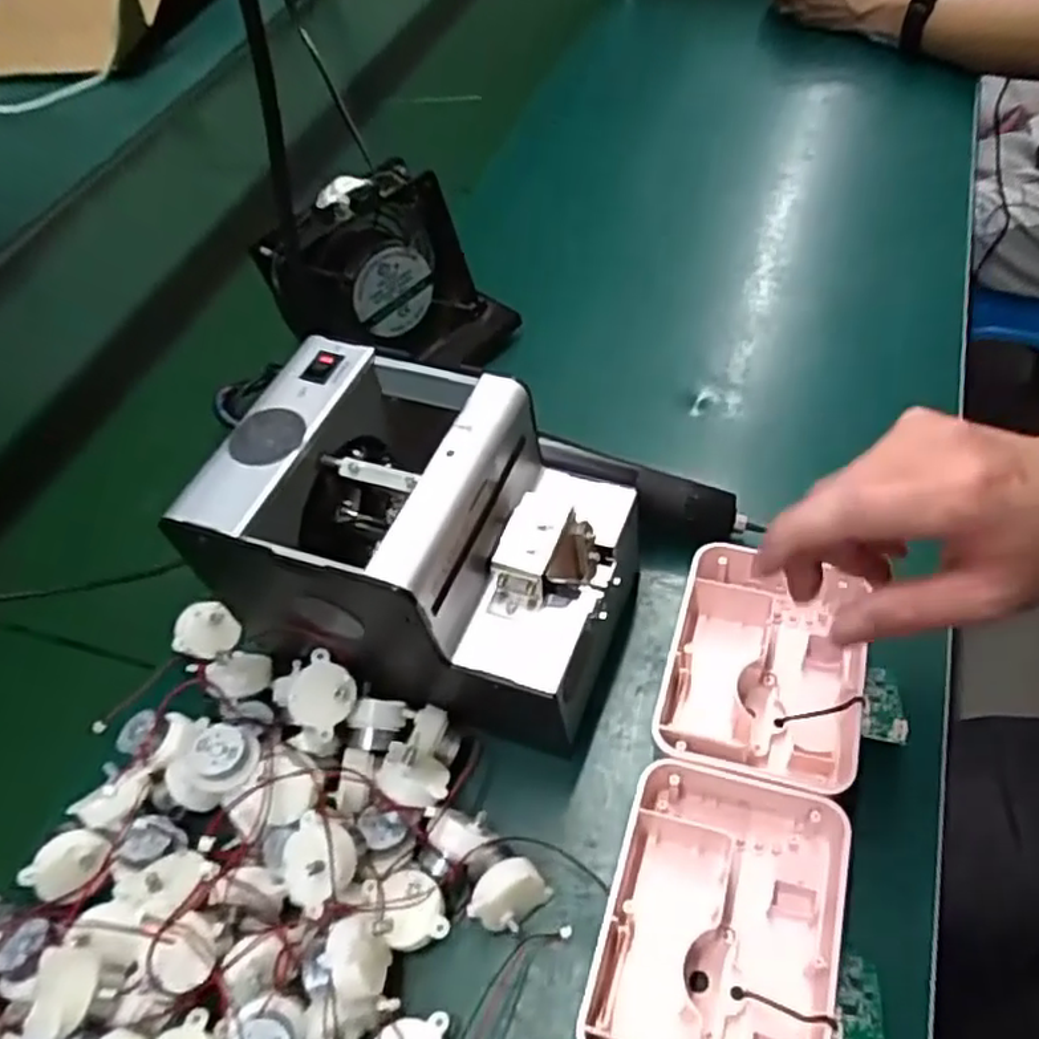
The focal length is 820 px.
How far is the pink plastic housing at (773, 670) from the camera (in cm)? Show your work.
Endpoints: (832, 568), (779, 782)
Actual size ≈ 11.8 cm
Size in the image = √((832 − 779)² + (782 − 568)²) = 220 px
Distance = focal length × actual size ÷ size in the image = 820 × 11.8 ÷ 220 = 44.0 cm
